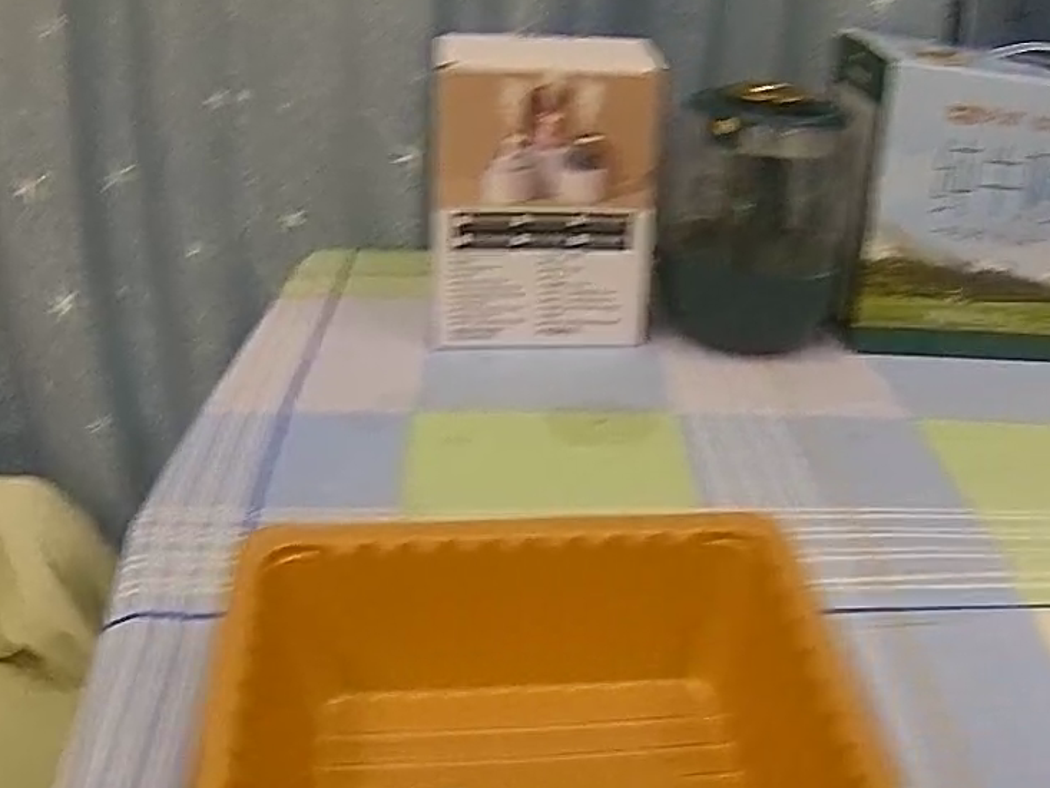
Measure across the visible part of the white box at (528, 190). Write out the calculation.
Physical size ≈ 13.6 cm
Opposite edges: (433, 189), (655, 193)
Size in pixels = sqrt((655 - 433)^2 + (193 - 189)^2) = 222 px
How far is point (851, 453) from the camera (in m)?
0.605
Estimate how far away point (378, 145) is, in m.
0.800
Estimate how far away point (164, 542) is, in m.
0.483
